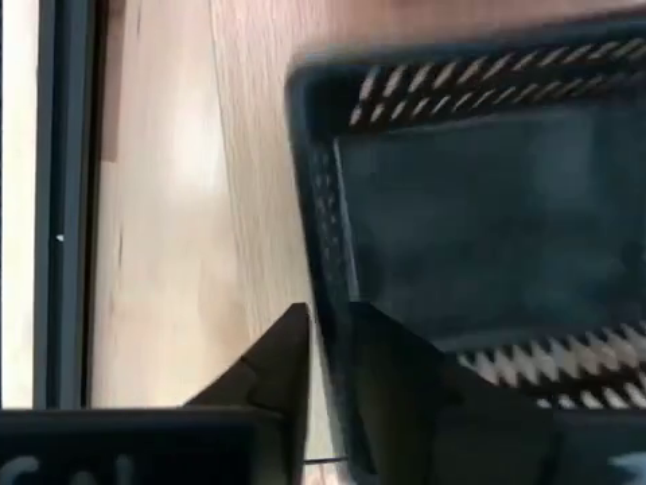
- Is the surface at (156, 333) at less than 13 cm from the camera? Answer yes or no.
= no
- Is the surface at (292, 216) nearer than 37 cm to the camera or not? Answer yes or no.
= yes
- How far away from the viewer does the surface at (540, 302) sit in centimeters? Round it. Digits only.
= 17
- Distance of the surface at (121, 154) from the lens in centimeters? Round it. Digits only.
= 19
- From the camera's point of view, is the surface at (207, 101) more than 8.4 cm away? Answer yes or no.
= yes
- what's the real distance the surface at (156, 333) to the surface at (292, 216)
I need it in centimeters. Round it. Digits only.
= 10
- What depth would a depth sensor at the camera report for the surface at (147, 178) in centimeters? Round it. Digits only.
= 19
- Camera distance of the surface at (102, 163) in centimeters? Round it. Digits only.
= 19
